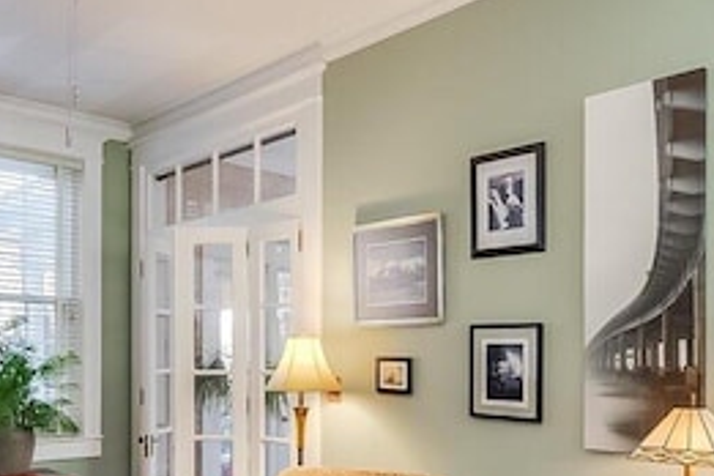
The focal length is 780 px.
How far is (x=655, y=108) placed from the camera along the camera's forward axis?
110 inches

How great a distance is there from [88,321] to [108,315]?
16 cm

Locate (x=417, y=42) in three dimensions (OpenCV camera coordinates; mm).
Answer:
(237, -816, 3560)

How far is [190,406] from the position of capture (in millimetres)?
4219

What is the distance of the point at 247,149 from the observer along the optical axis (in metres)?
4.39

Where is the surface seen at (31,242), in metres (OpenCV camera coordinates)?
(-2.03, 0.03, 4.69)

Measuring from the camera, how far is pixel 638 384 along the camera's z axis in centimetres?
268

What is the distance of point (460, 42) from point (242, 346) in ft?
6.18

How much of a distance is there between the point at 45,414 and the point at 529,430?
2752 mm

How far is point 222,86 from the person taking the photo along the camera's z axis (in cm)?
447

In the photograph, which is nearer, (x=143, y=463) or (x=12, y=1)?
(x=12, y=1)

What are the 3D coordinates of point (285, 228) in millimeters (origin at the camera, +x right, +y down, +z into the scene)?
(-383, -31, 4034)

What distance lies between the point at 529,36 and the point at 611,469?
64.5 inches

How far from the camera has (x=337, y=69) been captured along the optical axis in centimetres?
387

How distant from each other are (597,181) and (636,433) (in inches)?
34.8

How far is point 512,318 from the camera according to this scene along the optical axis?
10.1 ft

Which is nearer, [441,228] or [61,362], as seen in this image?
[441,228]

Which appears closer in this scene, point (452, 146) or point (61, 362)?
point (452, 146)

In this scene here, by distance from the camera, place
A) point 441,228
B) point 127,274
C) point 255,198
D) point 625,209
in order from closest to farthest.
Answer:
point 625,209 < point 441,228 < point 255,198 < point 127,274

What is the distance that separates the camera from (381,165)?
364 cm

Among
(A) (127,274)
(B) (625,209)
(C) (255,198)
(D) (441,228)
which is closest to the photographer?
(B) (625,209)

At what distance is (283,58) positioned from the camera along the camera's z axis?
4.13m

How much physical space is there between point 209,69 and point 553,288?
2262 millimetres
